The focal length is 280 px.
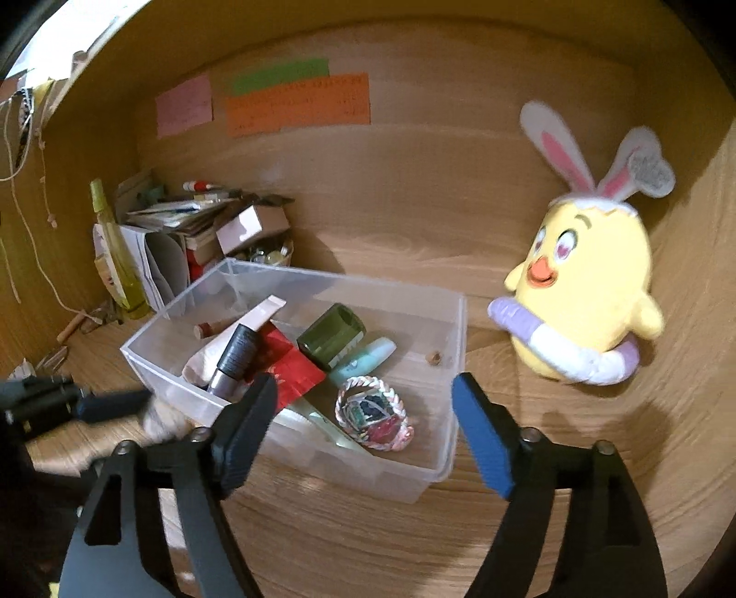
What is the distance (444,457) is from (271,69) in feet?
1.395

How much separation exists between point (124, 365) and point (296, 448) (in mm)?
280

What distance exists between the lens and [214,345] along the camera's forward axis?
236mm

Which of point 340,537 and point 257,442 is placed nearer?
point 257,442

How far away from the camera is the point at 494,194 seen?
0.281 meters

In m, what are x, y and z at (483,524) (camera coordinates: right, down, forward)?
(0.082, 0.151, 0.138)

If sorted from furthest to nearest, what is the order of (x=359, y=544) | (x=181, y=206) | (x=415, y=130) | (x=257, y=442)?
(x=181, y=206) → (x=415, y=130) → (x=359, y=544) → (x=257, y=442)

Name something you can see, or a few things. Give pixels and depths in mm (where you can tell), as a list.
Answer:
- braided trinket (373, 412): 209 mm
- clear bin (453, 368)

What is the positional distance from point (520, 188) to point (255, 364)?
328 mm

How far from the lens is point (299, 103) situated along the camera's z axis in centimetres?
27.7

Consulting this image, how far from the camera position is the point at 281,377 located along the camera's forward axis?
21.5 centimetres

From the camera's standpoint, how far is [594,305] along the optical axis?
0.162 metres

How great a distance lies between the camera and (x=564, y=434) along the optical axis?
184mm

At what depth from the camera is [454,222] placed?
0.316 metres

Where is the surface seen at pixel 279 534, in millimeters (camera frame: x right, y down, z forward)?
(-56, 154, 138)

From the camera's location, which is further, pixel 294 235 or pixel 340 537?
pixel 294 235

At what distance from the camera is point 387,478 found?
134 millimetres

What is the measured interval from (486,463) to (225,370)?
0.663 feet
